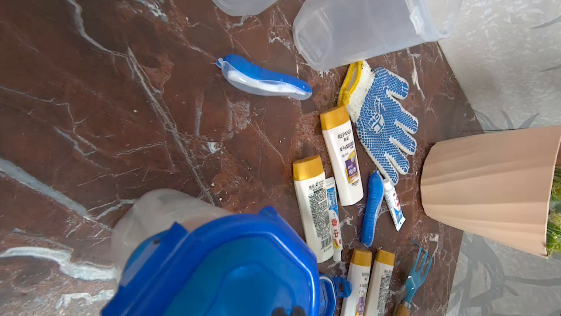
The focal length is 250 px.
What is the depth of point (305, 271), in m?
0.12
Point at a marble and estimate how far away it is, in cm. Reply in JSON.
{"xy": [89, 108], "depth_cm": 17.4}
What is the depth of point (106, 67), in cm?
17.8
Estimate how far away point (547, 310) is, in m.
0.58
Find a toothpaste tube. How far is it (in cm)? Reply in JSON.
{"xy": [337, 225], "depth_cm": 33.2}
